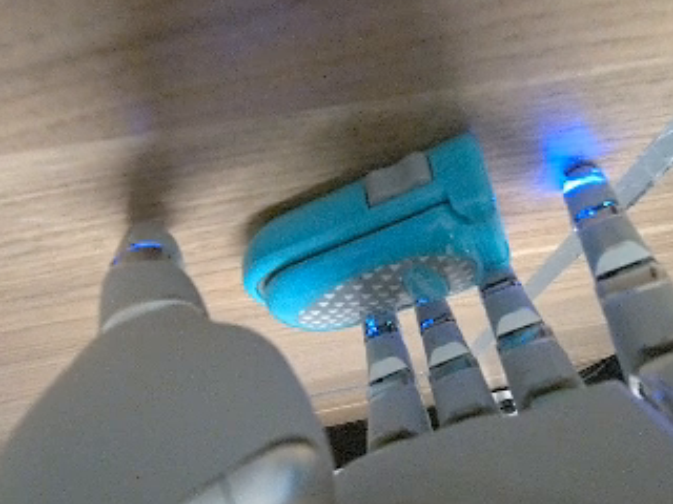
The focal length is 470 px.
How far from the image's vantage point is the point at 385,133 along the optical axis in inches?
5.24

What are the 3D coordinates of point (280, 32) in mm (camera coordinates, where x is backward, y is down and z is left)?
(-101, -41, 11)

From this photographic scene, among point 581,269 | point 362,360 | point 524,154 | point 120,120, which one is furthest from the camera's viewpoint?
point 362,360

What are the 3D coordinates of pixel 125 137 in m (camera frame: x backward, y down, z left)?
(-0.118, -0.025, 0.051)

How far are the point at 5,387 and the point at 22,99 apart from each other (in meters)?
0.219

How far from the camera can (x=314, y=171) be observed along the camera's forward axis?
0.464ft

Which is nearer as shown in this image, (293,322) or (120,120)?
(120,120)

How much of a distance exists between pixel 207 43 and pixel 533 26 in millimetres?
72

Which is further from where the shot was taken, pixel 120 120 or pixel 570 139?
pixel 570 139

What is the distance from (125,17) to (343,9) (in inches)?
1.65

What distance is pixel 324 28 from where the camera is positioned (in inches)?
4.01

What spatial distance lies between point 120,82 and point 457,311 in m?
0.230

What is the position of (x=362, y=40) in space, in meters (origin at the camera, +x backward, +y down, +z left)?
(-0.106, -0.042, -0.006)

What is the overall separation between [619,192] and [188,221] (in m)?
0.164

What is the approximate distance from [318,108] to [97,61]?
49mm

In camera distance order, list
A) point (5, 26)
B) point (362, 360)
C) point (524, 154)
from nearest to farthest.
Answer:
point (5, 26), point (524, 154), point (362, 360)

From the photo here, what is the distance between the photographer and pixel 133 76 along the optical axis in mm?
104

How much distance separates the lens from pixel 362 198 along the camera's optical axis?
136mm

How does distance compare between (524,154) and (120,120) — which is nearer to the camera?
(120,120)

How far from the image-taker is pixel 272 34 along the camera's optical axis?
101 millimetres

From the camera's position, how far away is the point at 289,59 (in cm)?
10.7

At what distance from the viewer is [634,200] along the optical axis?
7.63 inches

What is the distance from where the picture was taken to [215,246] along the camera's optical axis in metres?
0.169
